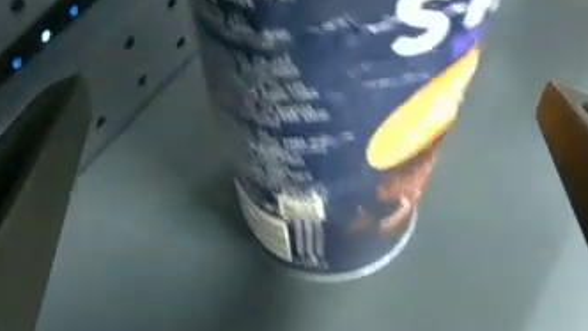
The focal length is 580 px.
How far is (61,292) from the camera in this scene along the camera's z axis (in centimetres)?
20.9

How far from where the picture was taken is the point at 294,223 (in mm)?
165

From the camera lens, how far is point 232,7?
0.101 metres

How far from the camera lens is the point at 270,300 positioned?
20.8 cm

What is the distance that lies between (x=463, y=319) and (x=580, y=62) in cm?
13.3

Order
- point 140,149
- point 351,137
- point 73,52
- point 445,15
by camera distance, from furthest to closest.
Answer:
point 140,149 → point 73,52 → point 351,137 → point 445,15

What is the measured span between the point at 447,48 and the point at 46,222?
0.261 ft

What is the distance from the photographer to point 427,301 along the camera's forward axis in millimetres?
206

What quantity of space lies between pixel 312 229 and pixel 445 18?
0.264 ft

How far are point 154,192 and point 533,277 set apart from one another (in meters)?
0.143

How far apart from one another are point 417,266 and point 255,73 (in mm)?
124

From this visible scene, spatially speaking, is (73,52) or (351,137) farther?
(73,52)

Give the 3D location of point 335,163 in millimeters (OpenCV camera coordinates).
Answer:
(9, 0, 134)

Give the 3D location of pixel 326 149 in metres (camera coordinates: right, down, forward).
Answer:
(0.007, -0.004, 0.129)

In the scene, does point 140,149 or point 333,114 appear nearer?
point 333,114

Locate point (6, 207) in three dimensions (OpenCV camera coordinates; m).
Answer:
(-0.044, 0.006, 0.086)

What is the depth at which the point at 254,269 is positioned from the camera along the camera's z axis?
8.41 inches

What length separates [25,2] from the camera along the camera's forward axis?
0.580 ft

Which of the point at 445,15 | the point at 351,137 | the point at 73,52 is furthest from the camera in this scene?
the point at 73,52

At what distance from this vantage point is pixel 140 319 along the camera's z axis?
205mm

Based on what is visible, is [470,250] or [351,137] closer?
[351,137]

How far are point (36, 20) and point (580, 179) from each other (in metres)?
0.165

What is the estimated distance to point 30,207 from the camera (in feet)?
0.304
